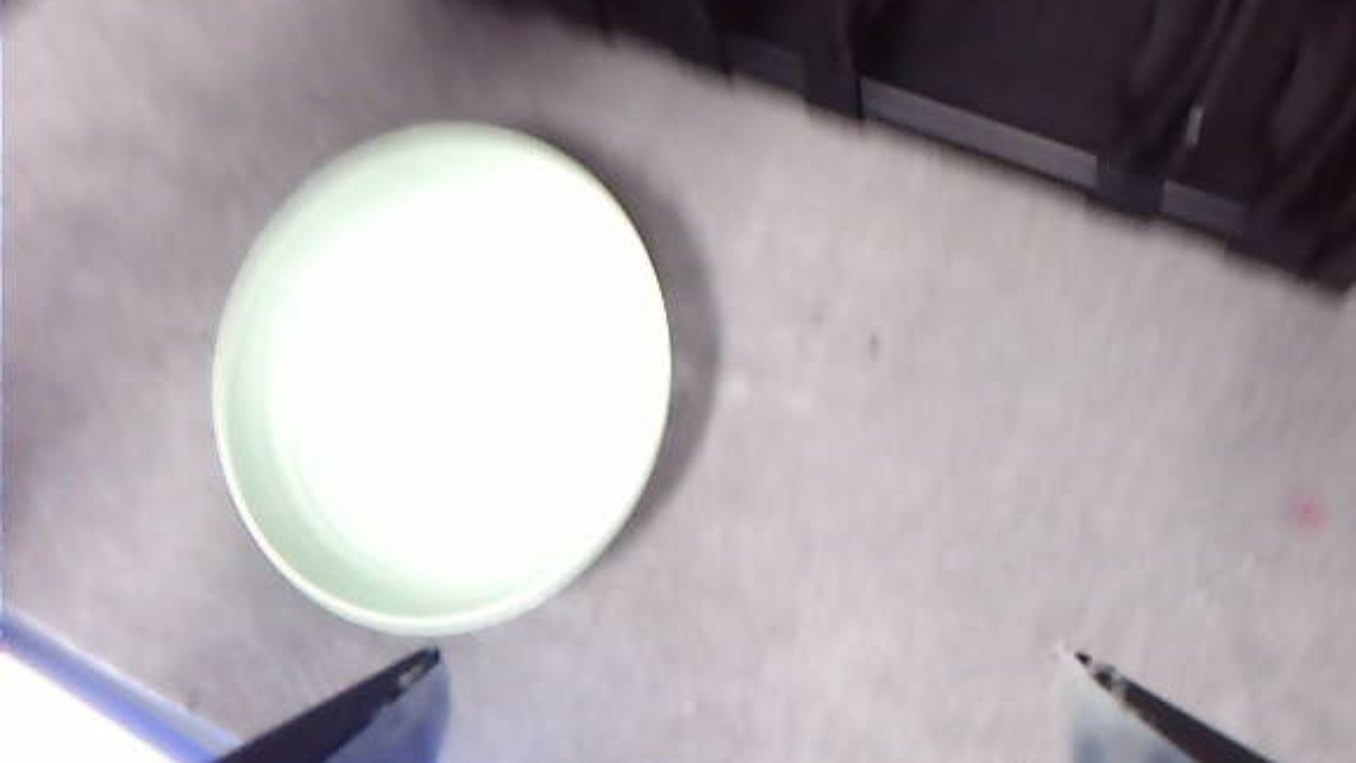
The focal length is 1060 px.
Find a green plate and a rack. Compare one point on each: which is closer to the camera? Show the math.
Green plate: at (441, 370), depth ≈ 44.7 cm
Rack: at (1060, 31), depth ≈ 38.7 cm
Compare the depths: 38.7 < 44.7
Closer: rack
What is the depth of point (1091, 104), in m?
0.382
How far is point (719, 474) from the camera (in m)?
0.413
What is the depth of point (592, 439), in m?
0.427
